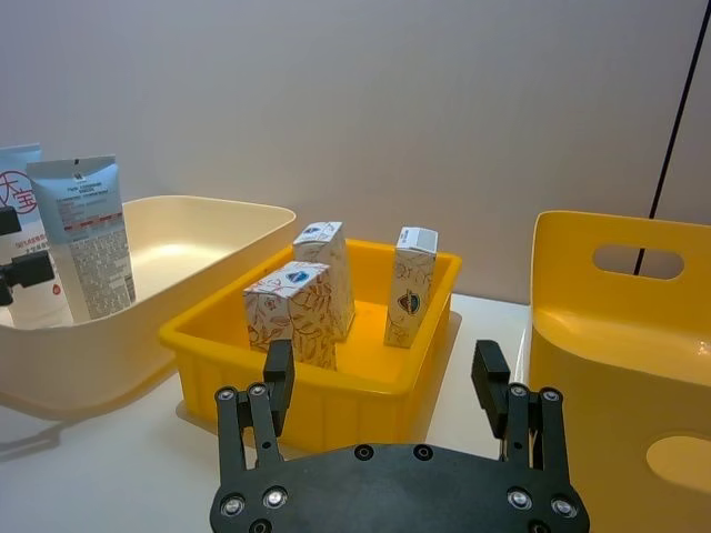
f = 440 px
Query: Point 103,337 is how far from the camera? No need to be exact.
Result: Around 304 mm.
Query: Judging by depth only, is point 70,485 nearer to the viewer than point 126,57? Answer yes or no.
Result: yes
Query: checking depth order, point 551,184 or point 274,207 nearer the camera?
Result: Should be point 551,184.
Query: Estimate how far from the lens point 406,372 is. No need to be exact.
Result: Somewhere near 260 mm.
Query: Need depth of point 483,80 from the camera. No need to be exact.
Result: Looks like 443 mm.
